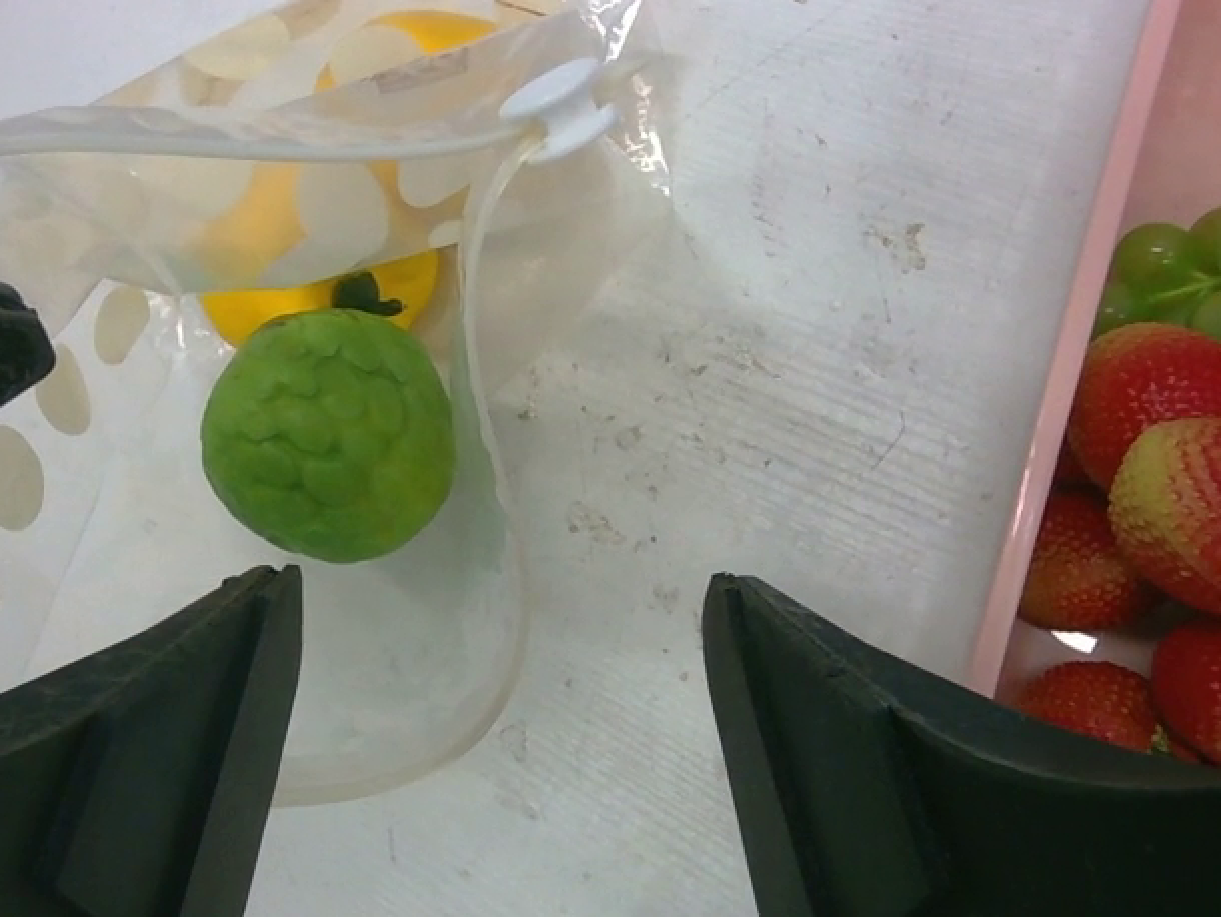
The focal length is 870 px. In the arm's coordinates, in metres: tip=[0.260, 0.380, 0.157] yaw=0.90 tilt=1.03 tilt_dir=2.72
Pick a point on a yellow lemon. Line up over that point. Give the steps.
Yellow lemon: at (391, 289)
Spot straight below the gripper: (679, 580)
Error right in the picture ≈ -0.092 m
Error up in the picture ≈ 0.100 m
Picture right, in the arm's axes = (cos(yaw), sin(yaw)) = (cos(0.90), sin(0.90)) = (0.622, 0.783)
Picture up, in the arm's axes = (-sin(yaw), cos(yaw)) = (-0.783, 0.622)
Move = error right · picture right + error up · picture up = -0.092 · (0.622, 0.783) + 0.100 · (-0.783, 0.622) = (-0.136, -0.010) m
New position = tip + move = (0.260, 0.380) + (-0.136, -0.010) = (0.124, 0.370) m
Length of the move = √((-0.136)² + (-0.010)²) = 0.136 m
Lined up before moving (within 0.02 m)? 0.136 ≥ 0.02, so no
